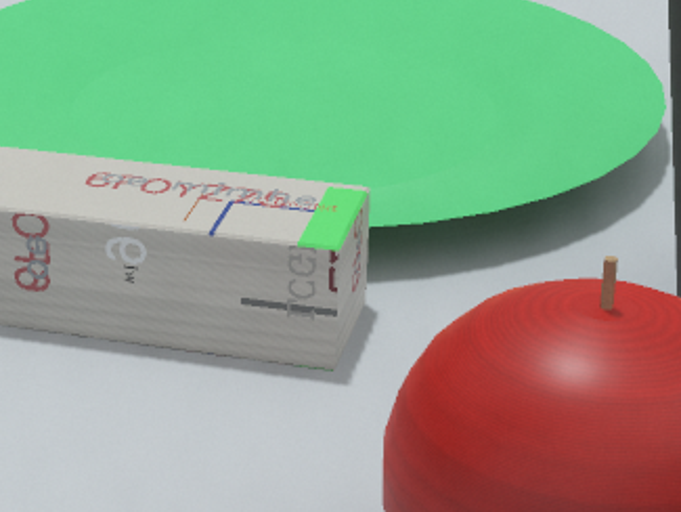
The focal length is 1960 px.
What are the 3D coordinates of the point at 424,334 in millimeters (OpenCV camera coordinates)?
(22, 21, 533)

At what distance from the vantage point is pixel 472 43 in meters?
0.723

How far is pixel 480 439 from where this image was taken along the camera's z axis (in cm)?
36.7

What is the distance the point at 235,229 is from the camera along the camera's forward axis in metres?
0.505

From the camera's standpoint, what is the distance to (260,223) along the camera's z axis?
1.669ft

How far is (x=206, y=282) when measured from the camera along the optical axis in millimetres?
509

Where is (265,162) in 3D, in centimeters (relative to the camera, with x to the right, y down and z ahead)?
(-2.4, -3.0, 62.8)

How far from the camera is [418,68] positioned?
71.2 centimetres

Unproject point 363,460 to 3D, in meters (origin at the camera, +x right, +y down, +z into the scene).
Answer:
(0.005, 0.049, 0.473)

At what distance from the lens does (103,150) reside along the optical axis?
0.634 meters

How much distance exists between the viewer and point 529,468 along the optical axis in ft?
1.184

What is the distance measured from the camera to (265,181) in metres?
0.534
